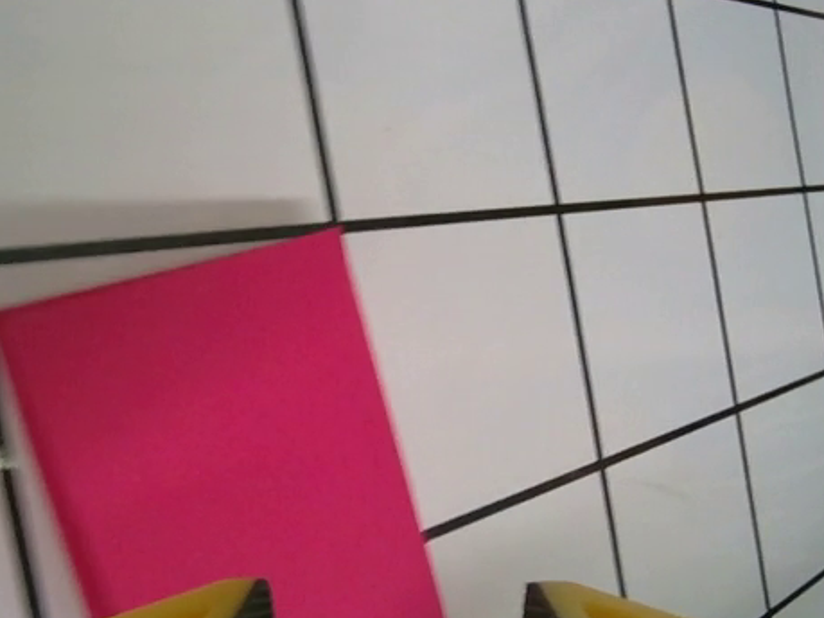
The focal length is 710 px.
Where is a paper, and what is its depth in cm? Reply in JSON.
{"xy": [221, 459], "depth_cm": 18.3}
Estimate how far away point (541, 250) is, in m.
0.264
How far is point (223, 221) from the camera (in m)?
0.195
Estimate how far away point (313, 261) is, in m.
0.204
